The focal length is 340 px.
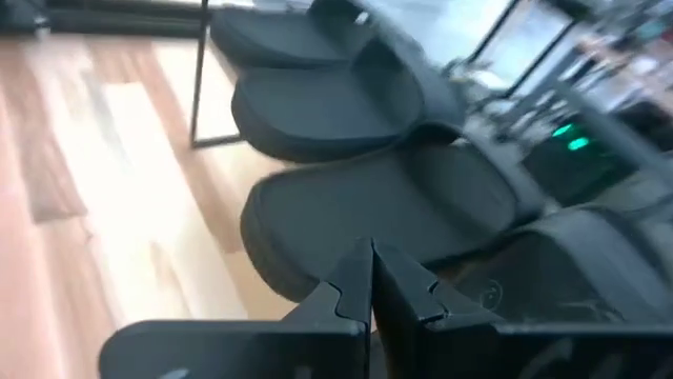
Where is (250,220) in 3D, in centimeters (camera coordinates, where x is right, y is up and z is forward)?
(-4.4, -1.4, 17.1)

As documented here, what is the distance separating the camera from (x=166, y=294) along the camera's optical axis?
30.0 centimetres

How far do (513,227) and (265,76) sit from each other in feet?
0.64

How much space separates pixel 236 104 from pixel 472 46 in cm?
371.9

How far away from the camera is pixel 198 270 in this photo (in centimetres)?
32.4

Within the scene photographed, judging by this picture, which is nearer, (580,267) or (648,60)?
(580,267)

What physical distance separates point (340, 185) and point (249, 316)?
182 millimetres

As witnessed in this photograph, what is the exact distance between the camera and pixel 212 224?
1.181ft

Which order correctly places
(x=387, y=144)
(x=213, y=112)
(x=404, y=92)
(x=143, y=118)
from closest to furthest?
(x=387, y=144) < (x=404, y=92) < (x=143, y=118) < (x=213, y=112)

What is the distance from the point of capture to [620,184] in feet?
7.75

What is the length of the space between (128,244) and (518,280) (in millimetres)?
321

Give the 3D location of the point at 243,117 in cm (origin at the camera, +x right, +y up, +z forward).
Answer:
(-6.1, 4.7, 21.7)

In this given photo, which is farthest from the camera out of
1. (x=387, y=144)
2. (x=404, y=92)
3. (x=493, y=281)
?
(x=404, y=92)

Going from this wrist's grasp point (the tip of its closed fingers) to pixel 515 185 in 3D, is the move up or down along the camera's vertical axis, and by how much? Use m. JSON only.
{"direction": "up", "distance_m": 0.022}

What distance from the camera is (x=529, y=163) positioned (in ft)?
8.28

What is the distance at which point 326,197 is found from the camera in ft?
0.64

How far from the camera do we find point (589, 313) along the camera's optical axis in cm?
17.2

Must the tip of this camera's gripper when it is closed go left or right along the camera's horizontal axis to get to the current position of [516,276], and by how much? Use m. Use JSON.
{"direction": "right", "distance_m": 0.091}

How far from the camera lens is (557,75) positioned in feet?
8.31

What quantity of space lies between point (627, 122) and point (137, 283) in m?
3.04

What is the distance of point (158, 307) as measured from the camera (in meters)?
0.29

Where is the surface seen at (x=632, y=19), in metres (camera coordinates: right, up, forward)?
(2.049, 1.205, 2.381)

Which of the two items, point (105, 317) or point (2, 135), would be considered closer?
point (105, 317)

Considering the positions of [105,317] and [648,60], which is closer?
[105,317]

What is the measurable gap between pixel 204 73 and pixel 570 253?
0.51 m

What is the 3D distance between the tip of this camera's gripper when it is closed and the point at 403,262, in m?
0.03

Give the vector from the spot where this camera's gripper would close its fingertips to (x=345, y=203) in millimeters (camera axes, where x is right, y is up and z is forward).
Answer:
(-7, 12, 88)
